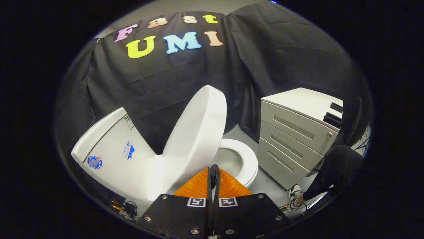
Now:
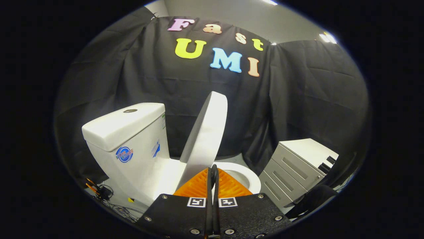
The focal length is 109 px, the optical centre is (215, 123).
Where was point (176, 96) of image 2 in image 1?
[146, 93]
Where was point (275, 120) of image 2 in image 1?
[257, 81]
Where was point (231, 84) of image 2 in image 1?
[195, 61]
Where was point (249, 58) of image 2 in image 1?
[205, 32]
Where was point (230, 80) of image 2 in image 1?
[193, 58]
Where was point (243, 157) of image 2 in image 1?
[240, 127]
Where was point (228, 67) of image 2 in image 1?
[186, 47]
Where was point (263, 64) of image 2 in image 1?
[223, 33]
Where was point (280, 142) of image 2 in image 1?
[263, 99]
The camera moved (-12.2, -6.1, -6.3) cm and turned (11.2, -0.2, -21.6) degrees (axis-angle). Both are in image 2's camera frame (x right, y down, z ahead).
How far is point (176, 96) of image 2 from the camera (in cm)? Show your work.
Match in image 1: (146, 93)
Lens distortion: too large to triangulate
Estimated depth ≈ 91.0 cm
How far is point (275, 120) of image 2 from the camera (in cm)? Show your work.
Match in image 1: (257, 81)
Lens distortion: too large to triangulate
Estimated depth ≈ 103.5 cm
